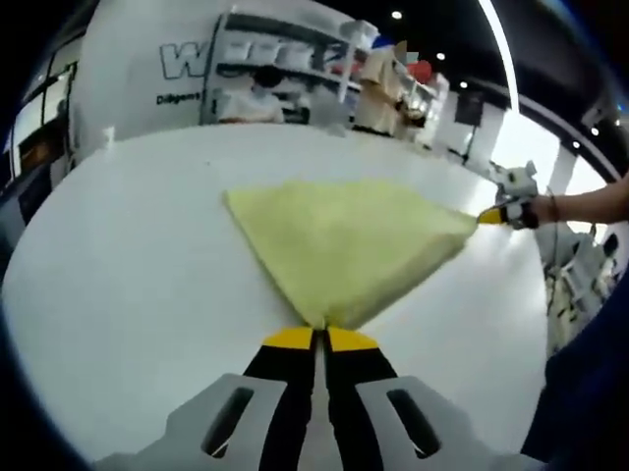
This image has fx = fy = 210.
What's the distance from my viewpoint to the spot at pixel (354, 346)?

0.089 m

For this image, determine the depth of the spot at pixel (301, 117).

2.068 m

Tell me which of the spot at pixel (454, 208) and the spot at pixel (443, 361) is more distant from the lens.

the spot at pixel (454, 208)

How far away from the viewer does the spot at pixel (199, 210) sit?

0.222 m

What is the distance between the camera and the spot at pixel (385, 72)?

1.067 m

